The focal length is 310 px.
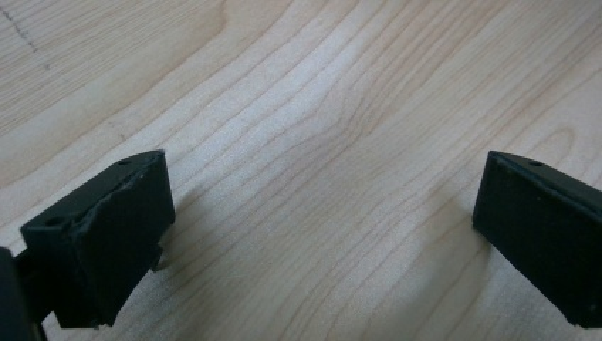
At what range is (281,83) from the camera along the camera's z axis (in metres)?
0.11

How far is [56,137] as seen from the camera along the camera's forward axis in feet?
0.34

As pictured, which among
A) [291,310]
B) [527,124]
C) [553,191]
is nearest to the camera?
[553,191]

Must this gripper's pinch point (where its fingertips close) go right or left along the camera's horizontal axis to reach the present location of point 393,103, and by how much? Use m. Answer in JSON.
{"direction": "right", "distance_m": 0.024}

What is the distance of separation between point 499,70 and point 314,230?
0.10 metres

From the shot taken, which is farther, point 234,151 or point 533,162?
point 234,151

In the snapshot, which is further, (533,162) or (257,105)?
(257,105)

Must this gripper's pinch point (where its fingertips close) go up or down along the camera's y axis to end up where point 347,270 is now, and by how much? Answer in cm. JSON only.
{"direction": "down", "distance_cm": 2.7}

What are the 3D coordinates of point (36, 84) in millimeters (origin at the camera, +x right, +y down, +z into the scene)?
(-98, -32, 113)

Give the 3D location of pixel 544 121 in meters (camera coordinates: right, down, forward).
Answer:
(0.087, -0.018, 0.110)

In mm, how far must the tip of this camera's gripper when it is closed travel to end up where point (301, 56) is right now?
48

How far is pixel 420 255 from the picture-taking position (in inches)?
3.59

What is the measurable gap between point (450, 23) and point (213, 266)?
0.13m

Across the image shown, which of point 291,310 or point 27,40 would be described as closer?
point 291,310

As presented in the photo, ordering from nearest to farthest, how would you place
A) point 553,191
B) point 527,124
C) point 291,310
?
point 553,191
point 291,310
point 527,124

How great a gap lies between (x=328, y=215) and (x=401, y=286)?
29mm

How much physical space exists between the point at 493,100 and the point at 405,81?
0.03 meters

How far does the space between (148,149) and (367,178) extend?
0.241 ft

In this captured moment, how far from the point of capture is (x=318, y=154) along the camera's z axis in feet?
0.34

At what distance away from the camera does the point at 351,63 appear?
118mm

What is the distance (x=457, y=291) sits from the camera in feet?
0.29

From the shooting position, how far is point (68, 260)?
53 mm

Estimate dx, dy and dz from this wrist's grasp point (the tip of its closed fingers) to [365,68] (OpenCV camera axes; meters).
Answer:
(0.015, -0.041, 0.006)

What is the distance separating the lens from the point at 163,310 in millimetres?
85

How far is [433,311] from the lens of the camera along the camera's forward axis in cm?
8.5

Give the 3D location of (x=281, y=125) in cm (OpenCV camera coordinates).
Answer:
(-0.7, -1.6, 10.7)

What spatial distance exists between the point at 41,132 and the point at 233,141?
66 millimetres
